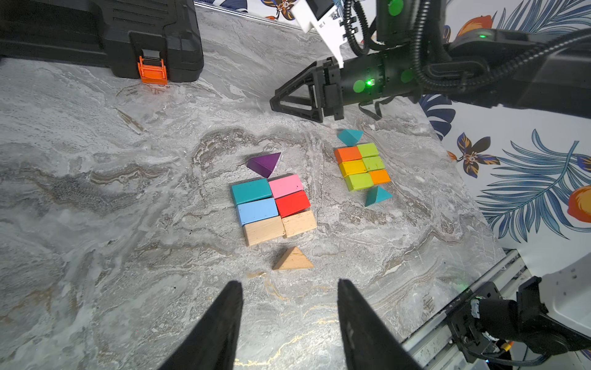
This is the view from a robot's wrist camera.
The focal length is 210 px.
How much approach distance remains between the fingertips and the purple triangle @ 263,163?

10.4 inches

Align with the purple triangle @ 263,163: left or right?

left

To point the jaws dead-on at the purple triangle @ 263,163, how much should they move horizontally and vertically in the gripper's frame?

left by 1.9 inches / down by 2.2 inches

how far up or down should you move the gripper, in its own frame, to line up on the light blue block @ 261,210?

down by 4.0 inches

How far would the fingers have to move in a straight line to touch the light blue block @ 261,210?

9.0 inches

